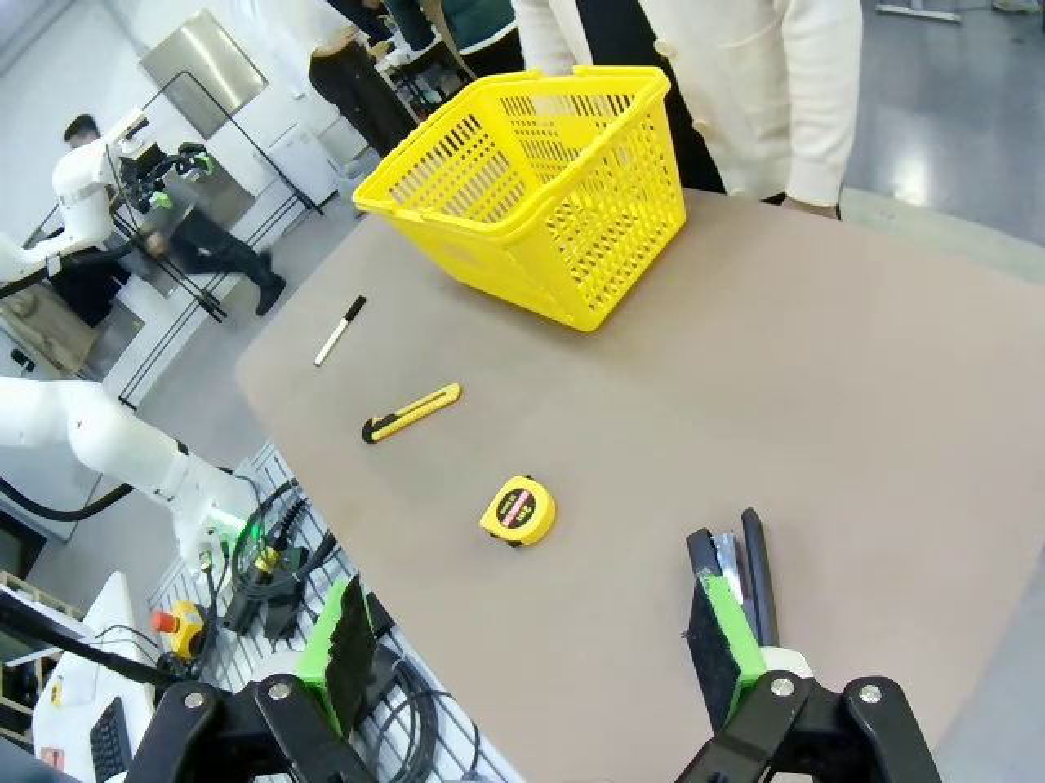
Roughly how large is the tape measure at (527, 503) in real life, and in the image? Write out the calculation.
Physical span ≈ 5.8 cm
Opposite edges: (504, 539), (541, 484)
Apparent span = √((541 − 504)² + (539 − 484)²) = 66 px
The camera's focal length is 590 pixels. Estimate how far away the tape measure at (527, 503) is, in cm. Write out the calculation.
Distance = focal length × physical span ÷ apparent span = 590 × 5.8 ÷ 66 = 51.8 cm
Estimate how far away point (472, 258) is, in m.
0.626
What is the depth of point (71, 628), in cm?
81.2
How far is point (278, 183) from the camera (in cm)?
403.7
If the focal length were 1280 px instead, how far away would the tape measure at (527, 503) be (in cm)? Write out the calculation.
Distance = focal length × physical span ÷ apparent span = 1280 × 5.8 ÷ 66 = 112.5 cm
